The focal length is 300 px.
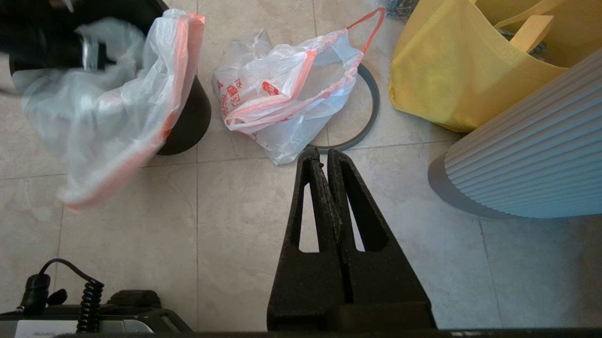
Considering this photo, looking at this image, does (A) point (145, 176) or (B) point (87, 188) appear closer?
(B) point (87, 188)

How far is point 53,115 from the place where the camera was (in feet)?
1.393

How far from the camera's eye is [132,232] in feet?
2.140

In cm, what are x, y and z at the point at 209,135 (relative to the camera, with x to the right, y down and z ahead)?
(-20.9, -7.9, 69.8)

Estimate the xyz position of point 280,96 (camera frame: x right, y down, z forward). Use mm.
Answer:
(-38, -132, 548)

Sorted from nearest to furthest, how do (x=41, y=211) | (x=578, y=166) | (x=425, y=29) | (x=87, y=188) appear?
(x=578, y=166)
(x=87, y=188)
(x=425, y=29)
(x=41, y=211)

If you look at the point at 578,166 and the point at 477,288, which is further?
the point at 477,288

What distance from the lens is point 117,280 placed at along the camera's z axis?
0.628 m

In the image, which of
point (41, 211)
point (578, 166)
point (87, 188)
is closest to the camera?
point (578, 166)

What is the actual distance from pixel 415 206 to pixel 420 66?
290 mm

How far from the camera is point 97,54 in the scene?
1.488ft

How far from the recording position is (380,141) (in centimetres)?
68.4

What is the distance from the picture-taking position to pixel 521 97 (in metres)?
0.448

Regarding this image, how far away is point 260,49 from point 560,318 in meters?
0.850

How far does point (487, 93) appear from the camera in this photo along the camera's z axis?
475 mm

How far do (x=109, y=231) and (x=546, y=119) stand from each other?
0.790m

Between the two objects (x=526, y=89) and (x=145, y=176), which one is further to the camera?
(x=145, y=176)

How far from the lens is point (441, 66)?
557mm

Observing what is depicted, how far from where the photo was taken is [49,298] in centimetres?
44.5

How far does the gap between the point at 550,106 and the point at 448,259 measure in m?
0.392

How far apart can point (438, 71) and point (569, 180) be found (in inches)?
11.29

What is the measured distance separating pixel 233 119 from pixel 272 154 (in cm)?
13.1

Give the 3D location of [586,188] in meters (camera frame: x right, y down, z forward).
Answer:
(0.355, 0.023, 0.371)
